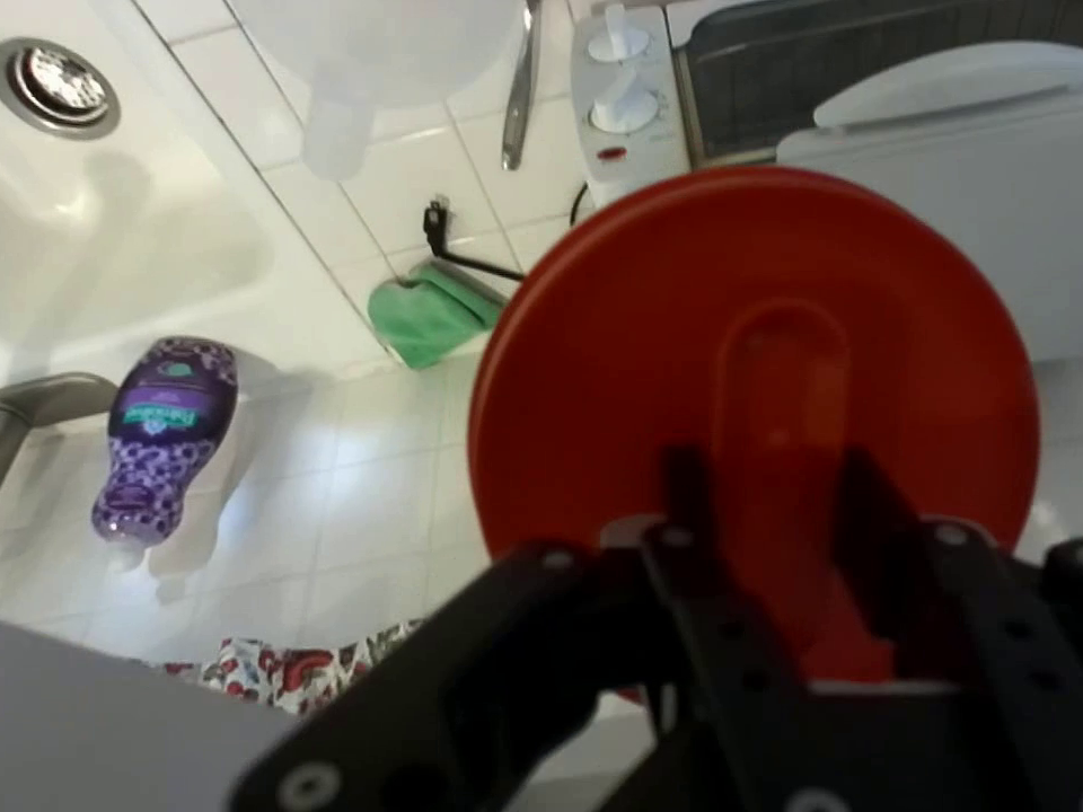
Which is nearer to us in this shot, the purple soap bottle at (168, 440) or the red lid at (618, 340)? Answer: The red lid
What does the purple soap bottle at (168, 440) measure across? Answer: Roughly 98 mm
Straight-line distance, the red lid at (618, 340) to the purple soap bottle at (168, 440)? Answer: Roughly 714 mm
